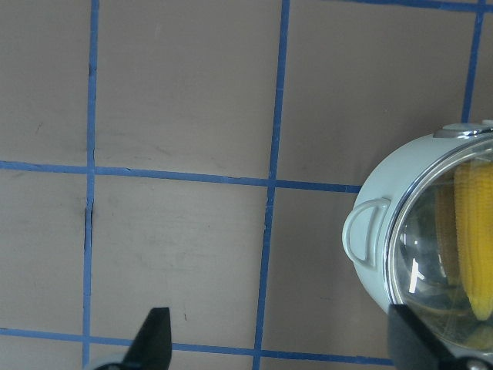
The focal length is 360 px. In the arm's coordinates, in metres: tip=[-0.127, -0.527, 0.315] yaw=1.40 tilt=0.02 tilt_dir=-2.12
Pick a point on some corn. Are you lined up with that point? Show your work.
Corn: pixel (473, 179)
Going straight down, the gripper lands at: (263, 206)
Offset right in the picture ≈ 0.222 m
Offset up in the picture ≈ 0.042 m
Picture right, in the arm's axes = (cos(yaw), sin(yaw)) = (cos(1.40), sin(1.40)) = (0.170, 0.985)
Picture up, in the arm's axes = (-sin(yaw), cos(yaw)) = (-0.985, 0.170)
Move = offset right × picture right + offset up × picture up = 0.222 × (0.170, 0.985) + 0.042 × (-0.985, 0.170) = (-0.004, 0.226) m
Target = tip + move = (-0.127, -0.527) + (-0.004, 0.226) = (-0.131, -0.301) m
Distance to move = √((-0.004)² + 0.226²) = 0.226 m
Lined up (within 0.02 m)? 0.226 ≥ 0.02, so no
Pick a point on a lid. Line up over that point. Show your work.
Lid: pixel (439, 262)
Going straight down, the gripper lands at: (263, 206)
Offset right in the picture ≈ 0.213 m
Offset up in the picture ≈ -0.062 m
Picture right, in the arm's axes = (cos(yaw), sin(yaw)) = (cos(1.40), sin(1.40)) = (0.170, 0.985)
Picture up, in the arm's axes = (-sin(yaw), cos(yaw)) = (-0.985, 0.170)
Move = offset right × picture right + offset up × picture up = 0.213 × (0.170, 0.985) + (-0.062) × (-0.985, 0.170) = (0.097, 0.199) m
Target = tip + move = (-0.127, -0.527) + (0.097, 0.199) = (-0.030, -0.328) m
Distance to move = √(0.097² + 0.199²) = 0.221 m
Lined up before the move (within 0.02 m)? 0.221 ≥ 0.02, so no
